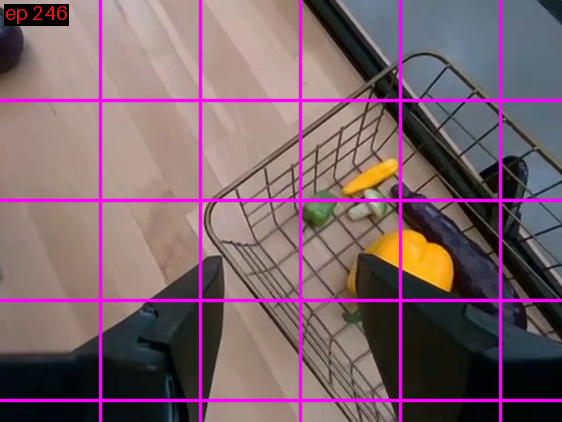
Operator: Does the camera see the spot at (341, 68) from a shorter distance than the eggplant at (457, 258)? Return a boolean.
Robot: False
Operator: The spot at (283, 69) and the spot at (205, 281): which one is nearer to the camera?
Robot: spot at (205, 281)
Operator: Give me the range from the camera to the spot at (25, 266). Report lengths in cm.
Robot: 36.1
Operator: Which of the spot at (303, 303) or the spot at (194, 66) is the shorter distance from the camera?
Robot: spot at (303, 303)
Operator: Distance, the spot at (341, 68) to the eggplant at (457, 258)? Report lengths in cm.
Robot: 23.6
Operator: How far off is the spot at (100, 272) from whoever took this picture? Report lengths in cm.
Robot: 36.3
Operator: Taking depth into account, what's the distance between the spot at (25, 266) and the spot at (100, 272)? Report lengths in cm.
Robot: 7.9
